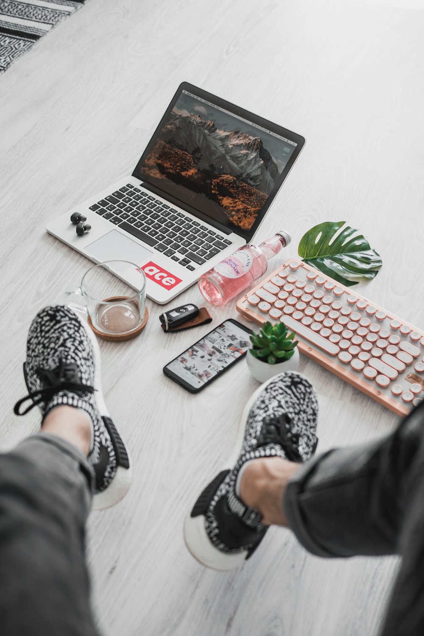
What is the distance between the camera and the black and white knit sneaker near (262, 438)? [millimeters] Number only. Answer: 1254
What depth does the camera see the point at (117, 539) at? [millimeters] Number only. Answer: 1203
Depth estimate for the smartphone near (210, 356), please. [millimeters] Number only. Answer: 1401
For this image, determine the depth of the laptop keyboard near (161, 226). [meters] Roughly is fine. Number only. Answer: 1.58
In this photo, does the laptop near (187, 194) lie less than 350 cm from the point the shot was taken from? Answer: Yes
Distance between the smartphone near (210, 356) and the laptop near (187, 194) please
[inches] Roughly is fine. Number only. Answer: 15
